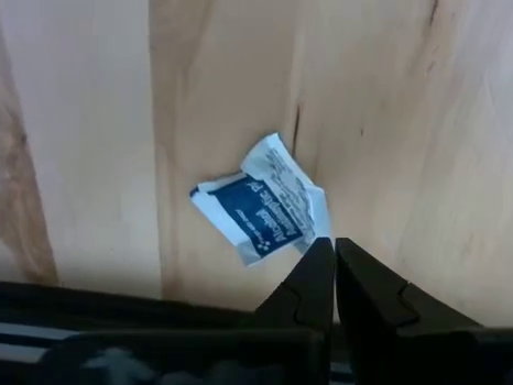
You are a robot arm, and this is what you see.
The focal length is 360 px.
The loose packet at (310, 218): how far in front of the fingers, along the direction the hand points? 2.2 centimeters
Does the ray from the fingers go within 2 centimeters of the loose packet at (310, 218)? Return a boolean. true
